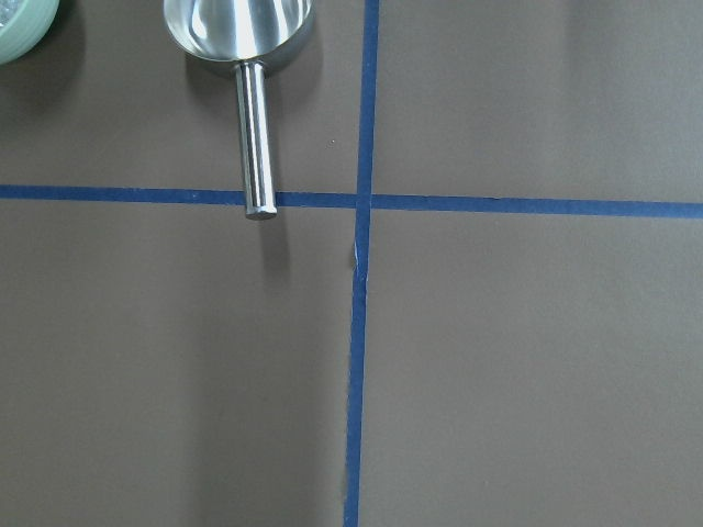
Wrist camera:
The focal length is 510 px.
> Less than 80 cm between the lens and the spot at pixel (177,168)?
yep
> So how far away from us is the spot at pixel (227,443) in this picture?
35.1 cm
> Say the depth of the spot at pixel (238,357).
35.2 cm
> Tell me the distance between the camera and the spot at pixel (176,20).
32.3 cm
> Does the spot at pixel (127,295) sit beyond the 80 cm mark from the camera?
nope
> What is the distance between the camera and the spot at pixel (659,236)?
33.8 cm
> the depth at the spot at pixel (130,23)?
36.3 cm
> How far does the spot at pixel (176,20) sit from the spot at pixel (238,357)?
22.4 cm
